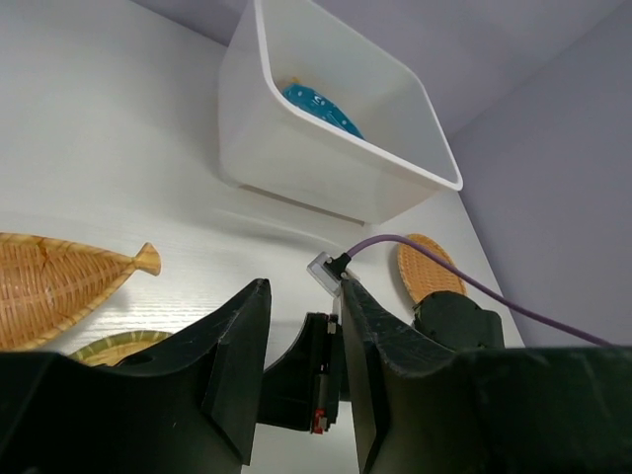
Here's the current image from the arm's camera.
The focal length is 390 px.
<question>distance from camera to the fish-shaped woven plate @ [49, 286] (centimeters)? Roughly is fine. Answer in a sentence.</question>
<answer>From where the picture was taken, the fish-shaped woven plate @ [49, 286] is about 32cm away.</answer>
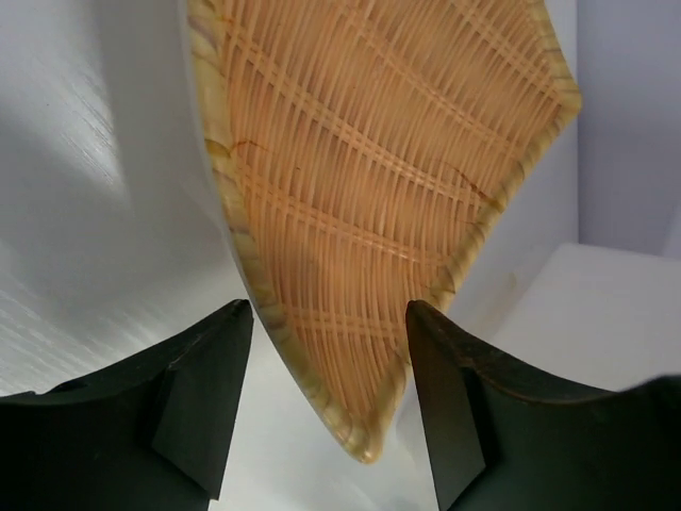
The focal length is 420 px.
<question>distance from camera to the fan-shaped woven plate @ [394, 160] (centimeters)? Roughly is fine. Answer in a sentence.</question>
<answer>From where the picture was taken, the fan-shaped woven plate @ [394, 160] is about 19cm away.</answer>
